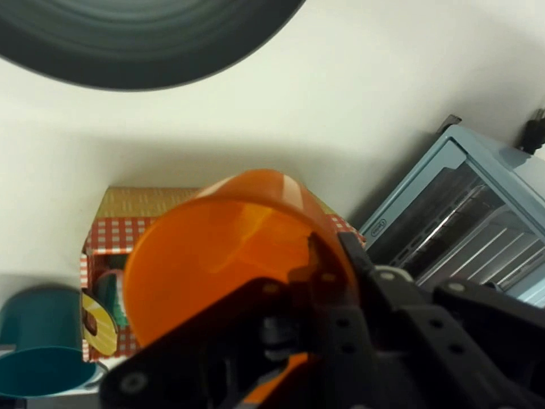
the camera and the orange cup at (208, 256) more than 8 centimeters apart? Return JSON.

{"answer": true}

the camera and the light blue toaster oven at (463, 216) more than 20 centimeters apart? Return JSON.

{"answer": true}

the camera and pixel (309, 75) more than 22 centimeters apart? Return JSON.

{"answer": true}

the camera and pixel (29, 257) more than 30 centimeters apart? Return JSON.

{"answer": true}

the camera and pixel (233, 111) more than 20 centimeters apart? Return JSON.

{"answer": true}

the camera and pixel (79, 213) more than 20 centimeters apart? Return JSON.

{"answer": true}

